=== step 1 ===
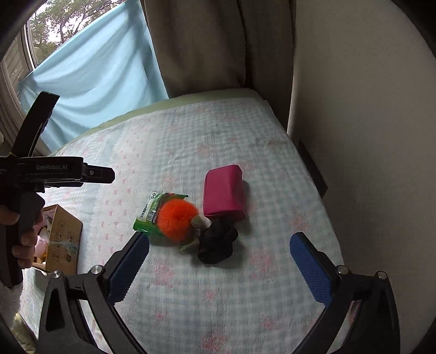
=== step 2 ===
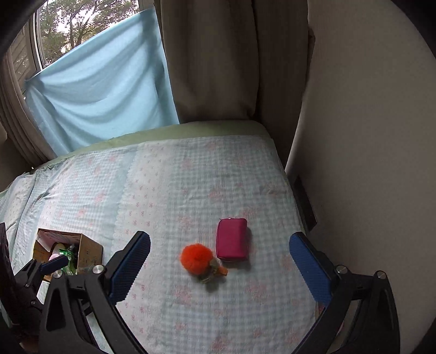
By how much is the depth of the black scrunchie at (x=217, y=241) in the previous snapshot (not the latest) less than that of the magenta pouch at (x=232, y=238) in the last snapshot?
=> 12.8 cm.
